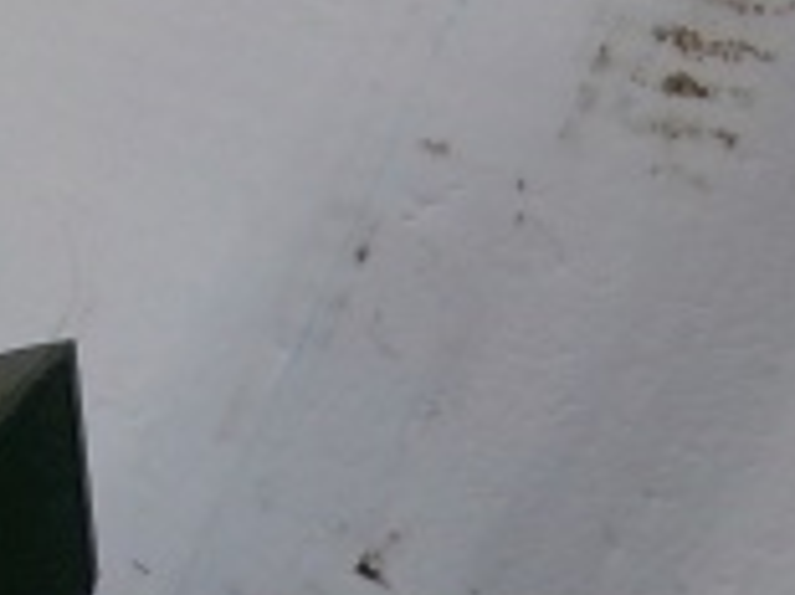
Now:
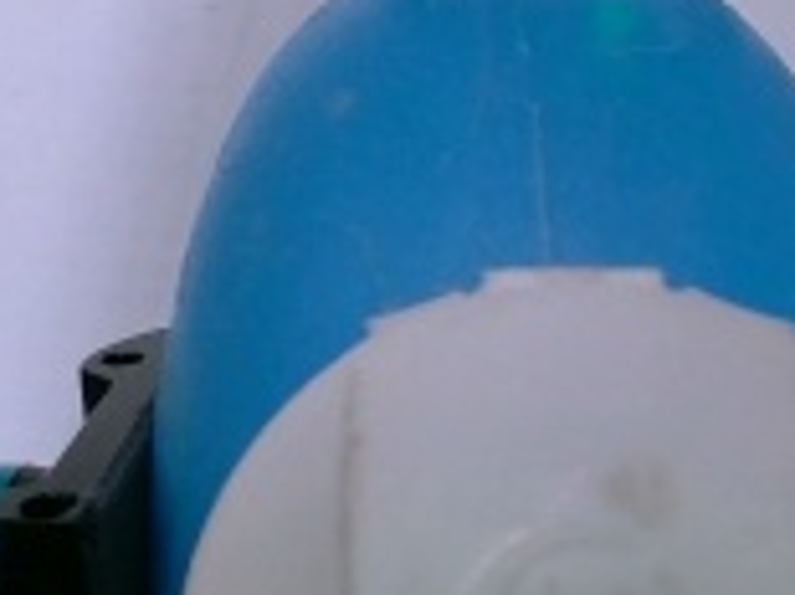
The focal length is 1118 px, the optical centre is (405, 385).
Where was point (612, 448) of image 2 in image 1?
out of view
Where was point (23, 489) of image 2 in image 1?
on the gripper
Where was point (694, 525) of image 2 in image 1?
out of view
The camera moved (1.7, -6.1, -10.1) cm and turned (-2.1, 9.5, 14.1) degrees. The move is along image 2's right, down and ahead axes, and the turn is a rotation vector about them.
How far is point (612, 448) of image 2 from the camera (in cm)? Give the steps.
In image 1: out of view, so can't triangulate
Depth by eye ≈ 5.9 cm
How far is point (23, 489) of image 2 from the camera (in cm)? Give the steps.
In image 1: it moves with the camera, so can't triangulate
Depth by eye ≈ 8.2 cm
